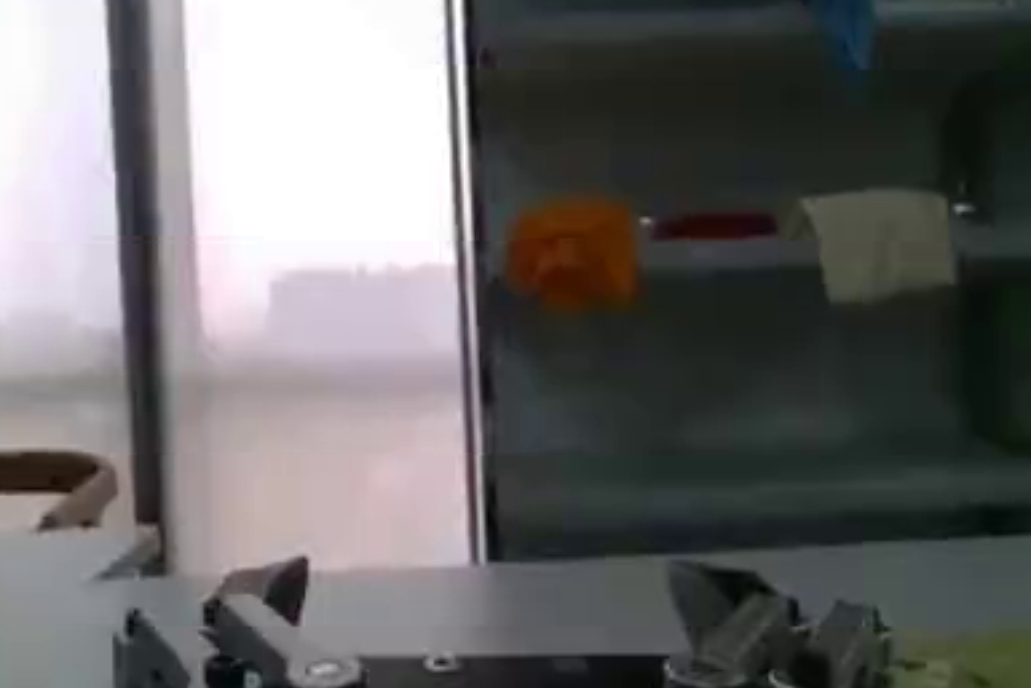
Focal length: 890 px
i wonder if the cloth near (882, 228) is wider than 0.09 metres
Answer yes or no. Yes
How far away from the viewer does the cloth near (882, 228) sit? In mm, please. 1256
